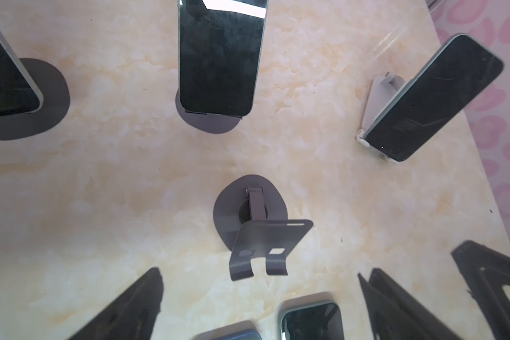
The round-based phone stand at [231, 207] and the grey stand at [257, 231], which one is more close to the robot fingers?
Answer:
The grey stand
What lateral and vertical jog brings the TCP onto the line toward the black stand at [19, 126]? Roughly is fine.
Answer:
23 cm to the left, 2 cm up
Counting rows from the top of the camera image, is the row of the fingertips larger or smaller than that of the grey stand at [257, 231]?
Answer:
Larger
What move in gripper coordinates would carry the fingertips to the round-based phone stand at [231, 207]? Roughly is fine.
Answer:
3 cm to the left, 7 cm down, 13 cm forward
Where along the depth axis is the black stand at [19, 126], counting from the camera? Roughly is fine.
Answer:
Approximately 21 cm
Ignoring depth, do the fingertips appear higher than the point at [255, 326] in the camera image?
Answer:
Yes
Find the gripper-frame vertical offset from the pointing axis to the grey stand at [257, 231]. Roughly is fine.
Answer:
3 cm down
